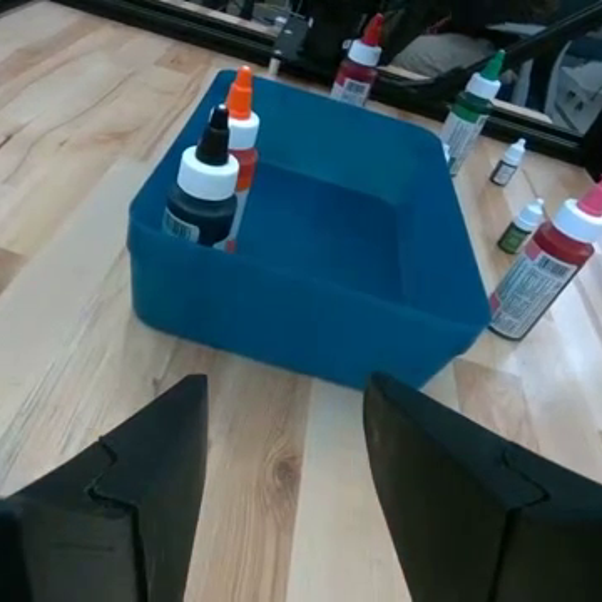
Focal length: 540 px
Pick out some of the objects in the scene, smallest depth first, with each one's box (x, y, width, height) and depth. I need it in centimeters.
- black bottle: [162, 105, 77, 141], 25.3 cm
- bottle with orange cap: [222, 65, 37, 188], 28.9 cm
- blue plastic bin: [127, 70, 363, 318], 40.1 cm
- small dropper bottle: [497, 197, 48, 57], 44.8 cm
- green bottle: [440, 50, 65, 126], 51.5 cm
- small dropper bottle: [490, 137, 35, 49], 56.2 cm

